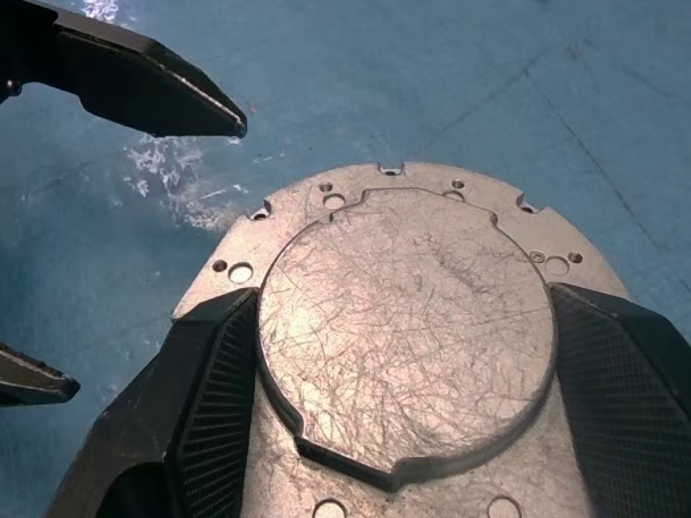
- Distance from the spot at pixel [545, 172] to the spot at pixel [381, 395] in centimeters? Use a full sentence.
- The spot at pixel [381, 395] and the spot at pixel [545, 172] are 12.1 cm apart.
- Between the spot at pixel [381, 395] and the spot at pixel [116, 312], which is at greater depth? Use a full sentence.
- From the camera's viewpoint, the farther of the spot at pixel [381, 395] and the spot at pixel [116, 312] is the spot at pixel [116, 312].
- Seen from the camera, which is farther off, the spot at pixel [434, 262] or the spot at pixel [645, 172]? Use a full sentence.
- Of the pair the spot at pixel [434, 262] and the spot at pixel [645, 172], the one farther out is the spot at pixel [645, 172].
- Which is the more distant of the spot at pixel [420, 167] and the spot at pixel [258, 456]? Use a full sentence.
- For the spot at pixel [420, 167] versus the spot at pixel [258, 456], the deeper object is the spot at pixel [420, 167].
- Give me the depth of the spot at pixel [545, 172]. Answer in centimeters. Use a full sentence.
- From the viewpoint of this photo, the spot at pixel [545, 172] is 17.6 cm away.
